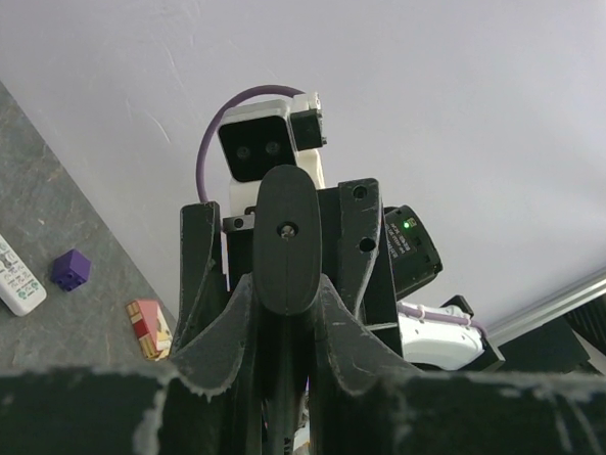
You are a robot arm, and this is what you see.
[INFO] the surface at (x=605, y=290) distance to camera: 86 cm.
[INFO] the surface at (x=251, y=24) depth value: 71 cm.
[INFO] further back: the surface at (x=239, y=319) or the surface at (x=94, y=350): The surface at (x=94, y=350).
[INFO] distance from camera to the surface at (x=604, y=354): 443 cm.
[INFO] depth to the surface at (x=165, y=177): 77 cm.
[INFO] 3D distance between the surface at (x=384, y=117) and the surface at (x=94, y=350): 58 cm.
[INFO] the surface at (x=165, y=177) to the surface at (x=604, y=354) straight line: 508 cm.
